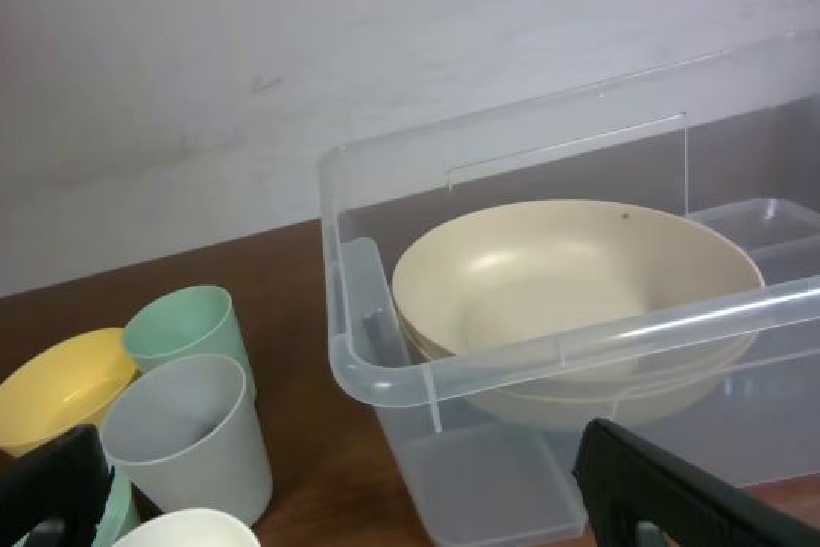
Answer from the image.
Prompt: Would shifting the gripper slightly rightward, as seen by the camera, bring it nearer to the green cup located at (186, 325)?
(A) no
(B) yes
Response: A

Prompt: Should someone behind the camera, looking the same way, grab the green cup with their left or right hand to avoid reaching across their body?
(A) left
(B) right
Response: A

